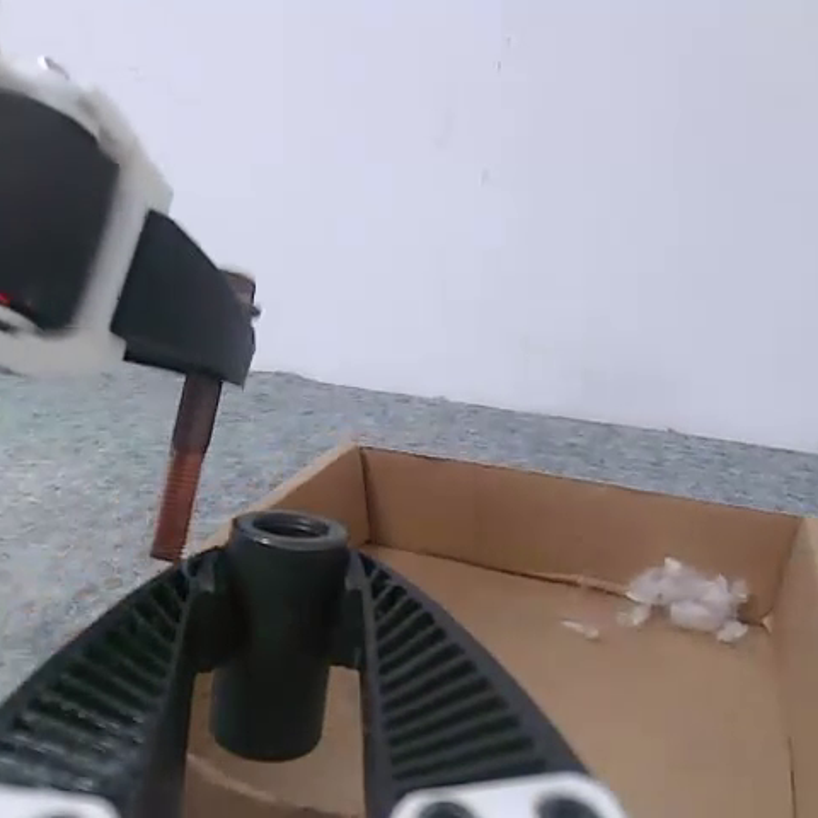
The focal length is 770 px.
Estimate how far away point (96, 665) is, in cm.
8.9
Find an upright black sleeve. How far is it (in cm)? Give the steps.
Pixel: (273, 639)
Edge pixels: (262, 761), (292, 510)
Apparent size = sqrt((292 - 262)**2 + (761 - 510)**2) = 253 px
True size ~ 3.7 cm
Distance from the camera = focal length * true size / apparent size = 770 * 3.7 / 253 = 11.3 cm
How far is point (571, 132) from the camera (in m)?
0.359
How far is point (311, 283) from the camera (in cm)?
44.6
